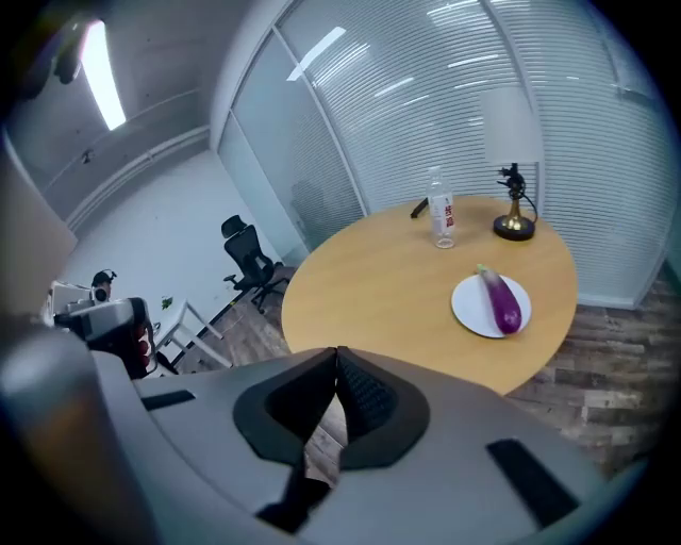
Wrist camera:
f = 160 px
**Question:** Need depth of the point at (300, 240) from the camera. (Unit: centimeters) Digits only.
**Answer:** 208.9

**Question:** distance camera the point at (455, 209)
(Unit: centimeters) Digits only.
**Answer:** 59.8

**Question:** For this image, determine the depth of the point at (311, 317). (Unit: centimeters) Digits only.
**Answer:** 45.6

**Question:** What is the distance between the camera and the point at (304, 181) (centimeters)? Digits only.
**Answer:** 135.9

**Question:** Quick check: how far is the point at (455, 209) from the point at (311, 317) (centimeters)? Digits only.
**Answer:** 74.0

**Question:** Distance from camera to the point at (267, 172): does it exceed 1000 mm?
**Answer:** Yes.

